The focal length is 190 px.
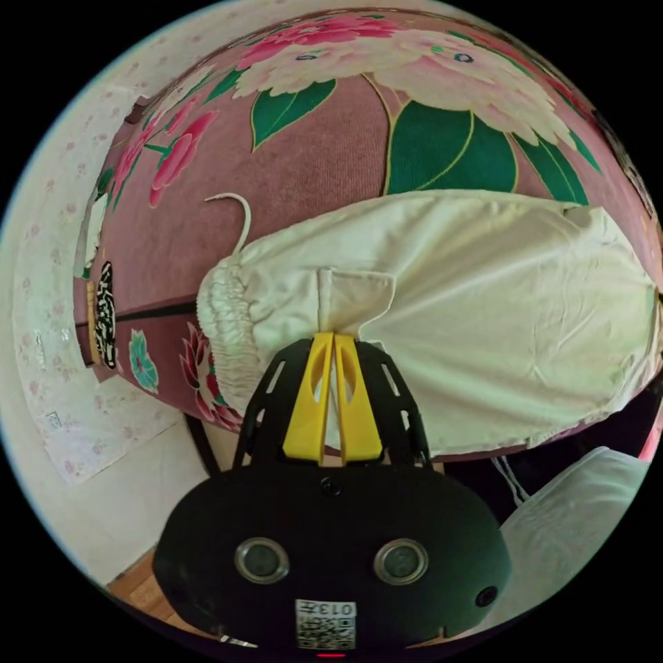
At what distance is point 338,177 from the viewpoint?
0.156 meters

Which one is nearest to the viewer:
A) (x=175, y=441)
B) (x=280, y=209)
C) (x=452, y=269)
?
(x=452, y=269)

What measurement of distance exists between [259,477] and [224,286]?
0.152 meters

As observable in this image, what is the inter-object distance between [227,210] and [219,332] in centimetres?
16.4

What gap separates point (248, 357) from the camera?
162mm

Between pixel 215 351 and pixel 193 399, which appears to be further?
pixel 193 399

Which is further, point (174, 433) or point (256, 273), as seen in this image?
point (174, 433)

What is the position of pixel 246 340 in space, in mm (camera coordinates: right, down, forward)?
(-77, 2, 160)

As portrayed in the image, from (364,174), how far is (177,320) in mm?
317

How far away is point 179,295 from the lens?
233mm

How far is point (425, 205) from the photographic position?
0.417 feet

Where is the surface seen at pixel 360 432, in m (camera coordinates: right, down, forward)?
(0.010, 0.036, 0.068)

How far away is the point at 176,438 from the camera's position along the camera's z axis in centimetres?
118.6

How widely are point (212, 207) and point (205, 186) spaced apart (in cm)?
5.6

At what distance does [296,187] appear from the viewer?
167 millimetres

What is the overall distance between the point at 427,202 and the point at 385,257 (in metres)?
0.063

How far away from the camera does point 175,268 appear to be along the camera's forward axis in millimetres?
230

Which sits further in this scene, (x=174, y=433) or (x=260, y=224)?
(x=174, y=433)

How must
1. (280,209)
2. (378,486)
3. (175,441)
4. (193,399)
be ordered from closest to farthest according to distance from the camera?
1. (378,486)
2. (280,209)
3. (193,399)
4. (175,441)

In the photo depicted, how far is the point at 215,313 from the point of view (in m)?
0.149

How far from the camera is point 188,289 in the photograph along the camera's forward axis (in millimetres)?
226

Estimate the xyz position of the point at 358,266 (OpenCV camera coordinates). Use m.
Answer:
(0.018, -0.053, 0.140)

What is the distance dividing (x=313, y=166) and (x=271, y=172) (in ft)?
0.175
